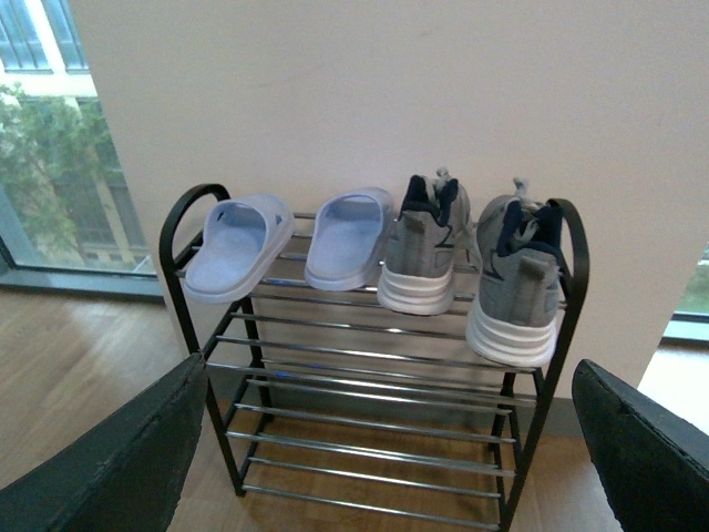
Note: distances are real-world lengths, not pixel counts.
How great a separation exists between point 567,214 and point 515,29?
23.2 centimetres

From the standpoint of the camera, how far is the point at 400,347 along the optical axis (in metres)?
0.808

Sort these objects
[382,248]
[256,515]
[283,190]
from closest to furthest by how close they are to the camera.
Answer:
[382,248]
[283,190]
[256,515]

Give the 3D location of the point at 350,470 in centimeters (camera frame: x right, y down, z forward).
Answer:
(-0.8, 40.5, 89.3)

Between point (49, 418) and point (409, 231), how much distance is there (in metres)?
1.050

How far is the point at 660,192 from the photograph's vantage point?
0.573 m

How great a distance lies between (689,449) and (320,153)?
0.593m

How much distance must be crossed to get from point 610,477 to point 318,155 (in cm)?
58.5

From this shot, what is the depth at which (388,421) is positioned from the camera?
960 millimetres

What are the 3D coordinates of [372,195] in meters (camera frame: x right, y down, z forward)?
(0.022, -0.093, 0.545)

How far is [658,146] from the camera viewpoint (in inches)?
21.50

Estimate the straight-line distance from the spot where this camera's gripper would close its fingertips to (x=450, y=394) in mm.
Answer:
743

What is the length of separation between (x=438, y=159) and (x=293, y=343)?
1.458 ft

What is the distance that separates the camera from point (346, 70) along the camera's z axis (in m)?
0.560

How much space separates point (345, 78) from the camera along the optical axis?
565 mm

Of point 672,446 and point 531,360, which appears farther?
point 531,360

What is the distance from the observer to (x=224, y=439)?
808 mm

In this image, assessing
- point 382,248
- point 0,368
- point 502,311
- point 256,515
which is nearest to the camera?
point 502,311

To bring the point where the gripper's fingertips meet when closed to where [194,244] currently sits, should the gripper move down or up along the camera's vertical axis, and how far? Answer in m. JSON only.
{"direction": "up", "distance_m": 0.057}

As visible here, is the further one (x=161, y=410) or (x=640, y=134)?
(x=640, y=134)

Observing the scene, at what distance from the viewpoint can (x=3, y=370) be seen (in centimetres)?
118.1

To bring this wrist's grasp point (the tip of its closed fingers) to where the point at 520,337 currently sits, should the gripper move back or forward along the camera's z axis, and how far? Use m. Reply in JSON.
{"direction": "forward", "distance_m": 0.311}

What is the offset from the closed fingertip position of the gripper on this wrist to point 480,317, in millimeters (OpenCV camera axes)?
(111, 21, 319)

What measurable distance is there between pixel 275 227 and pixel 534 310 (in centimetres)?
30.8

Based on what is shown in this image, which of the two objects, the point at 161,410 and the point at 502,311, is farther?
the point at 502,311

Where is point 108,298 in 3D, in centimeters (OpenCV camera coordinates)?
(-82.6, 9.2, 146.8)

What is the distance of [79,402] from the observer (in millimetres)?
1078
